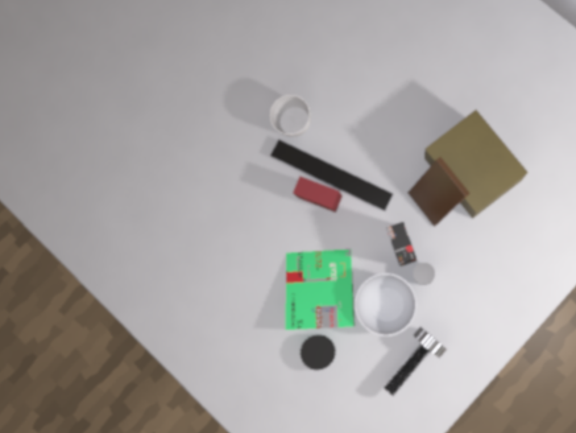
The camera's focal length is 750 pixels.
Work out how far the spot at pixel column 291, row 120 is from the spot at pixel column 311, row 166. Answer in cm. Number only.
8
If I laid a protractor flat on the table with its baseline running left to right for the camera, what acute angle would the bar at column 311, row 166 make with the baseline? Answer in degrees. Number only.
27
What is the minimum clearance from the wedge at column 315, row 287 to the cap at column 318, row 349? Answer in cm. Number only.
1
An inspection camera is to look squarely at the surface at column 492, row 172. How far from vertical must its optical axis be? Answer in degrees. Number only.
0
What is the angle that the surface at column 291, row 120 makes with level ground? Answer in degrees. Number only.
0
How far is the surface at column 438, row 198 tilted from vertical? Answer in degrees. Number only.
30
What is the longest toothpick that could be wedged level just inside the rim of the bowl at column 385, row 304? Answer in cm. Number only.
8
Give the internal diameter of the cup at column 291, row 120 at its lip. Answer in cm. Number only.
6
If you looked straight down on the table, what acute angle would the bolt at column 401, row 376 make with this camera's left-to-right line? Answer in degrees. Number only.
48
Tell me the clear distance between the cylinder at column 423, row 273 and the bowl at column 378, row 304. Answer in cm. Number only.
1
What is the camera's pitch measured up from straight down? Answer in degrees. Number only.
12
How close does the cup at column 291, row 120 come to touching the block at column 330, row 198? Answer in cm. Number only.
6
